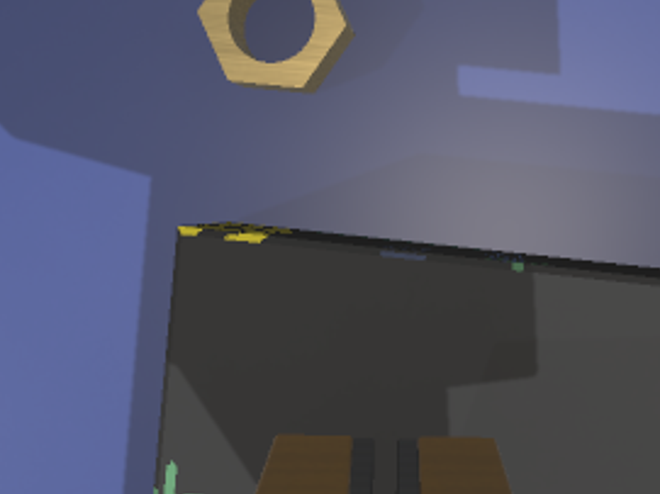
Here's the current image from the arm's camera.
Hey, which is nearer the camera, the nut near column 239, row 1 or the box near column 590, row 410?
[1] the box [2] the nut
1
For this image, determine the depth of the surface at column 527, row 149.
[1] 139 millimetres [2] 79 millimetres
1
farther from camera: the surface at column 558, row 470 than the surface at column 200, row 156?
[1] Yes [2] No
2
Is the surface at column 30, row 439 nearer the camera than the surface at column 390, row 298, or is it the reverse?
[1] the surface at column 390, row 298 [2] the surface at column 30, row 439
1
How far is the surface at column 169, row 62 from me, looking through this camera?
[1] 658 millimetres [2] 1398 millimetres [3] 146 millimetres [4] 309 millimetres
3
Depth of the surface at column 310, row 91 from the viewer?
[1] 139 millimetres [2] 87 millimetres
1
